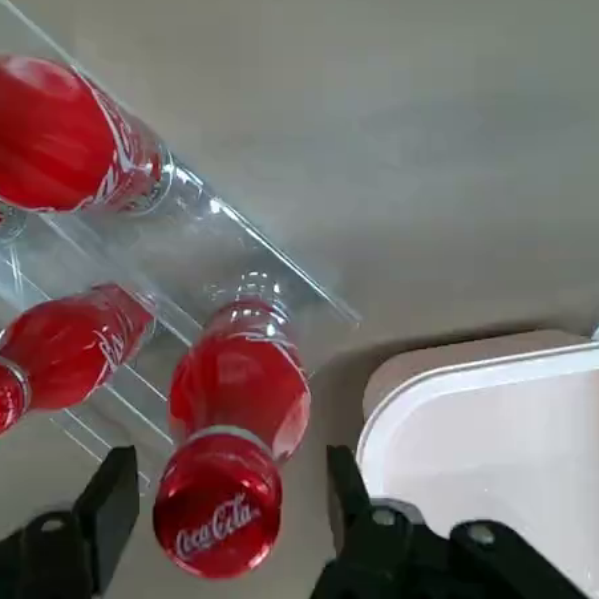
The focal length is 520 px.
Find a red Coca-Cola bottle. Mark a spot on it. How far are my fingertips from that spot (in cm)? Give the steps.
Where the fingertips would meet: at (235, 462), depth ≈ 15.6 cm
Red Coca-Cola bottle: at (239, 389), depth ≈ 15.3 cm
Ahead = object depth - fingertip depth = 15.3 - 15.6 = -0.3 cm
Right of the fingertips ≈ 0.2 cm
Down from the fingertips ≈ -2.3 cm
Total distance = √(ahead² + right² + down²) = √((-0.3)² + 0.2² + (-2.3)²) = 2.3 cm
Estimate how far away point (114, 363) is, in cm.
26.2
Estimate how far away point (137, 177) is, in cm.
22.3
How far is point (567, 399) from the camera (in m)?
0.440
